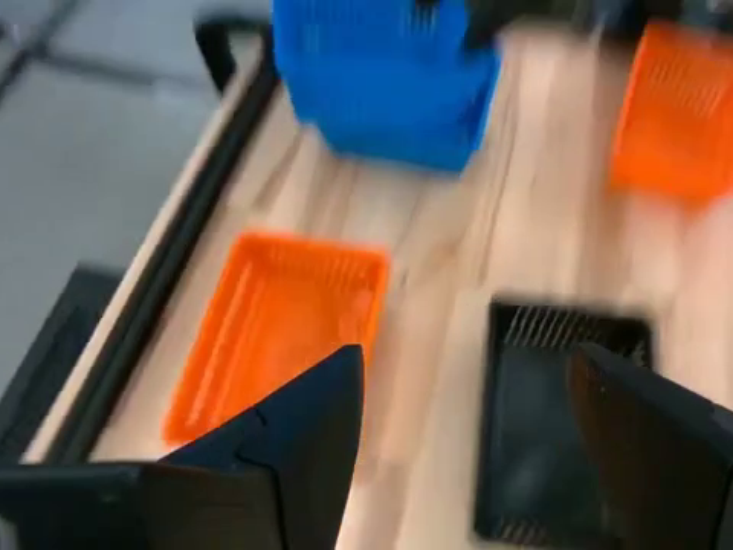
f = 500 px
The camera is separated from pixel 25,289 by 1414 millimeters.
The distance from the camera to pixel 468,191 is 442 millimeters.
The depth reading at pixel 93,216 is 1502 millimeters.
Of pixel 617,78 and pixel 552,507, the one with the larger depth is pixel 617,78.
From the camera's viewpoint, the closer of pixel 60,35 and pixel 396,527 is pixel 396,527.
